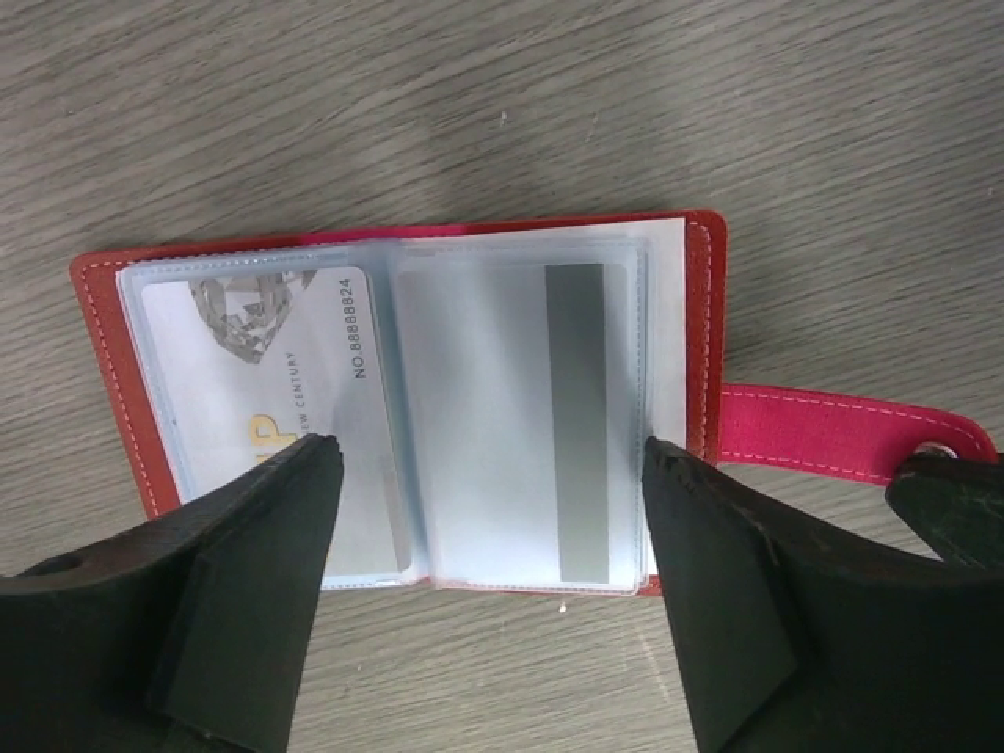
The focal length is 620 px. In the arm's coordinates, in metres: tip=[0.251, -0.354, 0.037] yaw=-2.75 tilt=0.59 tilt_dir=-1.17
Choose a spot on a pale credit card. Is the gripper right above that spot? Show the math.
Pale credit card: at (283, 392)
Going straight down, the gripper lands at: (490, 446)
Offset right in the image ≈ -0.051 m
Offset up in the image ≈ 0.013 m
Image right, in the arm's axes = (cos(yaw), sin(yaw)) = (cos(-2.75), sin(-2.75)) = (-0.924, -0.382)
Image up, in the arm's axes = (-sin(yaw), cos(yaw)) = (0.382, -0.924)
Move = offset right × image right + offset up × image up = -0.051 × (-0.924, -0.382) + 0.013 × (0.382, -0.924) = (0.052, 0.007) m
Goal = tip + move = (0.251, -0.354) + (0.052, 0.007) = (0.303, -0.347) m
Distance to move = √(0.052² + 0.007²) = 0.052 m
Lined up (within 0.02 m)? 0.052 ≥ 0.02, so no
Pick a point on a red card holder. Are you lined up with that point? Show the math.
Red card holder: at (691, 338)
Going straight down, the gripper lands at: (490, 446)
Offset right in the image ≈ 0.046 m
Offset up in the image ≈ 0.028 m
Image right, in the arm's axes = (cos(yaw), sin(yaw)) = (cos(-2.75), sin(-2.75)) = (-0.924, -0.382)
Image up, in the arm's axes = (-sin(yaw), cos(yaw)) = (0.382, -0.924)
Move = offset right × image right + offset up × image up = 0.046 × (-0.924, -0.382) + 0.028 × (0.382, -0.924) = (-0.032, -0.043) m
Goal = tip + move = (0.251, -0.354) + (-0.032, -0.043) = (0.219, -0.397) m
Distance to move = √((-0.032)² + (-0.043)²) = 0.054 m
Lined up (within 0.02 m)? 0.054 ≥ 0.02, so no
